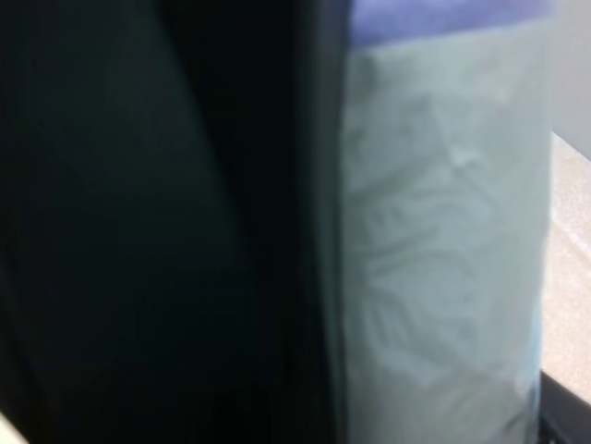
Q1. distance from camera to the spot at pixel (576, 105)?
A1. Approximately 44.9 centimeters.

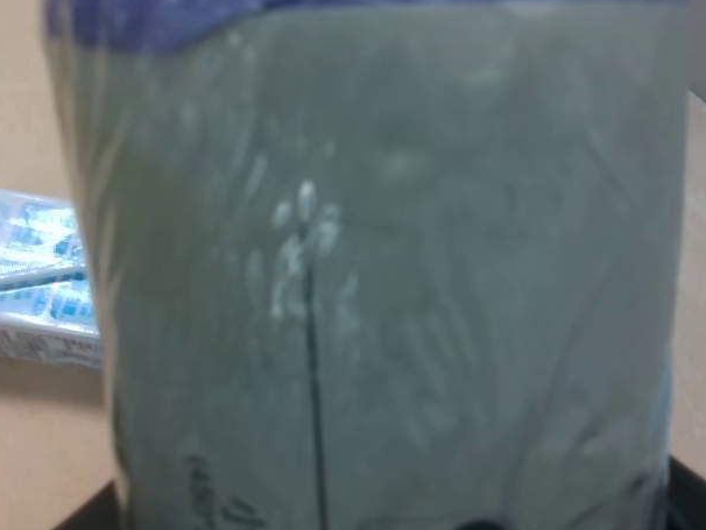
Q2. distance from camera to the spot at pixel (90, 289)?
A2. Approximately 32.1 centimeters.

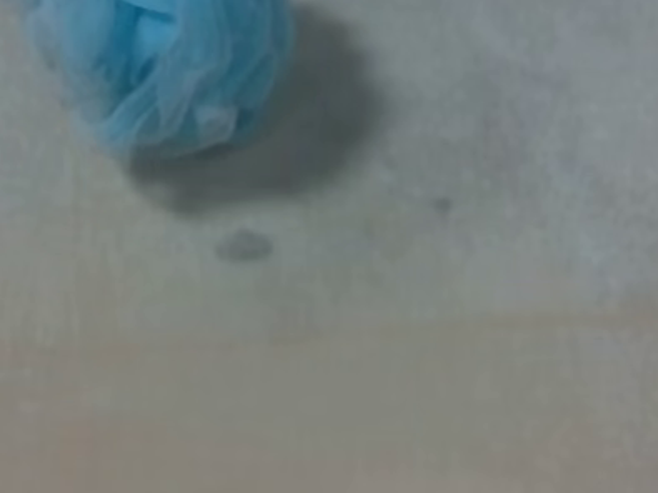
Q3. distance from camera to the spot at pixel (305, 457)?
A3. Approximately 39.8 centimeters.

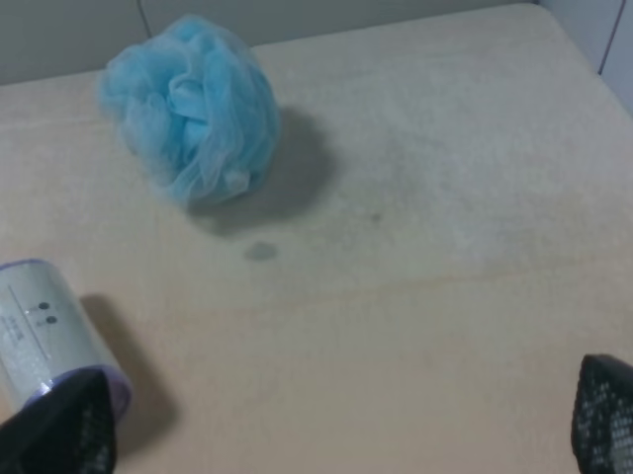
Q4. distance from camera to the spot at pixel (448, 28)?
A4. Approximately 63.7 centimeters.

